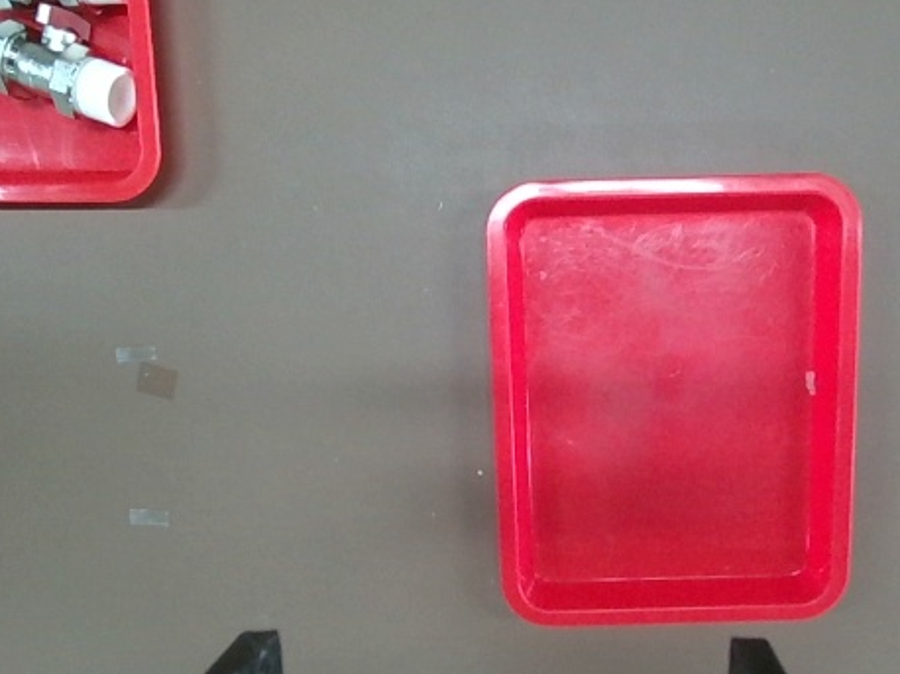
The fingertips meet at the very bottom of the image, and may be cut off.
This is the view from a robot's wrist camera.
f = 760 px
Question: Would the hand remain short of the plain red tray at (678, 315) following a 22 centimetres forward move along its axis?
Answer: yes

Question: Is the plain red tray at (678, 315) further left than the gripper is?
Answer: no

Question: Homework: in the wrist camera image, how far above or below the gripper axis is the plain red tray at (678, 315) (cm)? Tell me briefly.
Answer: Should be 5.8 centimetres up.

